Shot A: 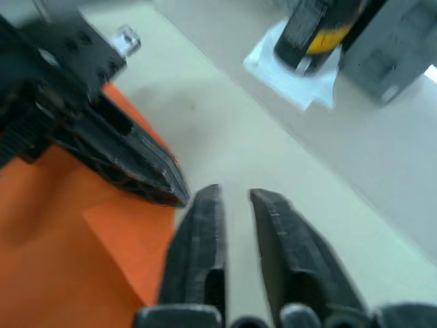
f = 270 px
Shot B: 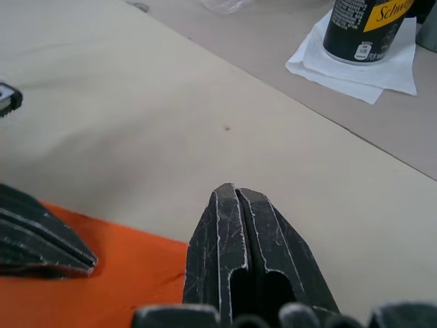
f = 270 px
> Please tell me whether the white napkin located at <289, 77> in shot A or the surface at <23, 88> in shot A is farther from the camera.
white napkin located at <289, 77> in shot A
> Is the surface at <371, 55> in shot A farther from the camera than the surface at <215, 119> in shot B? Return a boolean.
true
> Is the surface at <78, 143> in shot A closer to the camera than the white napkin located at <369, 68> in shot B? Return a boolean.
true
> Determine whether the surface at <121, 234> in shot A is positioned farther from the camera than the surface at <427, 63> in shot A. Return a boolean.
false
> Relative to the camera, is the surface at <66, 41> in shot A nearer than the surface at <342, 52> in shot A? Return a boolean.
true
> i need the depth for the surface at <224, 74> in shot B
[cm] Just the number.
22.2
